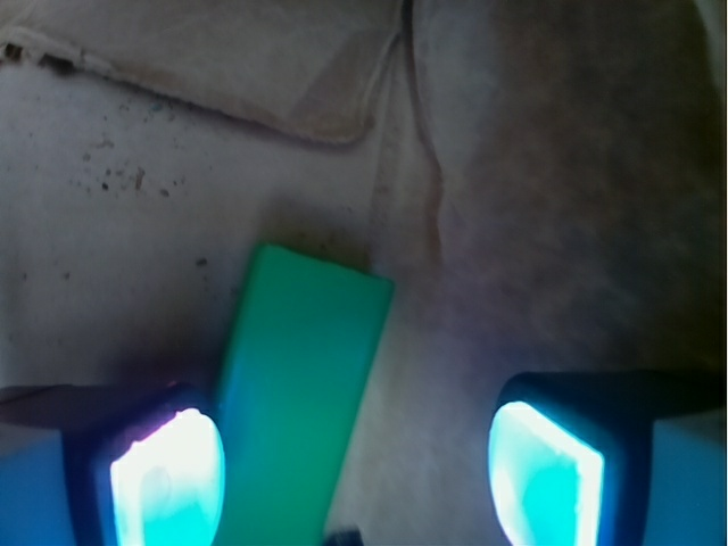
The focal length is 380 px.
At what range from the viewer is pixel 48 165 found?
0.235 feet

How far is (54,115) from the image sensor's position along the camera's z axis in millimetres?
72

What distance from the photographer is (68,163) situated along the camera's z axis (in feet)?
0.240

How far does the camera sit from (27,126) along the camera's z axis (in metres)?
0.070

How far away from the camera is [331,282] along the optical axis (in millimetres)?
86

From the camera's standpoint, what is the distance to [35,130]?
7.0 cm

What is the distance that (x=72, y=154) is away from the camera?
73 mm

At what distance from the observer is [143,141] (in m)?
0.078
